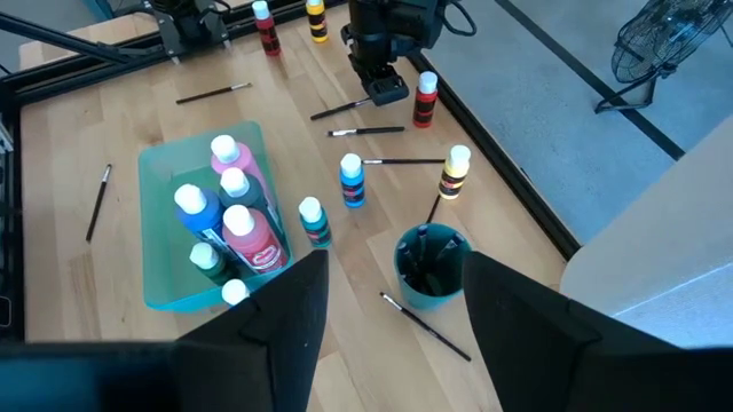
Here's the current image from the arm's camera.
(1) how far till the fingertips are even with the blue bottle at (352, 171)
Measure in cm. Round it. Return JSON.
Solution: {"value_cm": 38}
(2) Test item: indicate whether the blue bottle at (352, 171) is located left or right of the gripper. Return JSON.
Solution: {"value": "left"}
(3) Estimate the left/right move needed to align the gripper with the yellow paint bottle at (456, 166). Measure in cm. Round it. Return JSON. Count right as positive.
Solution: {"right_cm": 11}
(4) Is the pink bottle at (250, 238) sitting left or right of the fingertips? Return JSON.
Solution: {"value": "left"}
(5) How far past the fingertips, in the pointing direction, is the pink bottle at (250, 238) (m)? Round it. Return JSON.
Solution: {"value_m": 0.26}
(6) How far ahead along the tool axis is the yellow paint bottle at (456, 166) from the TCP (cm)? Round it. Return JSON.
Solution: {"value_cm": 39}
